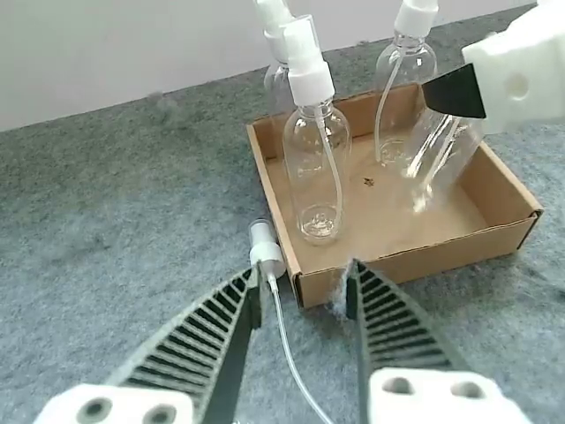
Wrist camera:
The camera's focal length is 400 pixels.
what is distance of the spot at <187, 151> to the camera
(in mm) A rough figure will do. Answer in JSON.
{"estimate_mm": 368}

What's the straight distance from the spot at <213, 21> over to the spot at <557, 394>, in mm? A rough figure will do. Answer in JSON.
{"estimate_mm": 406}

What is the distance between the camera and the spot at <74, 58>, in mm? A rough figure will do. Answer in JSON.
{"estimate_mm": 395}

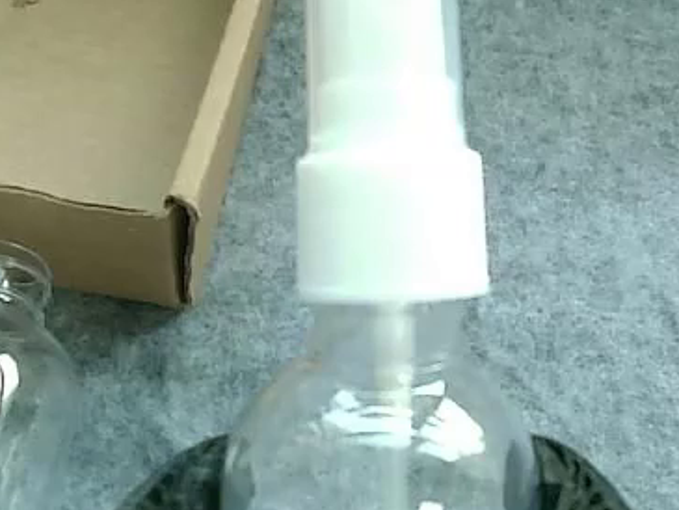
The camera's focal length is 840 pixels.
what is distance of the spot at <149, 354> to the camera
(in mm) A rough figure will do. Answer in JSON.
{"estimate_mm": 189}

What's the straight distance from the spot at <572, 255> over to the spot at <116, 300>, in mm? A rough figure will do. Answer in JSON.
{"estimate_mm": 116}

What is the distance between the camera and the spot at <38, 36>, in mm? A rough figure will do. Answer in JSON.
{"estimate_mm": 236}

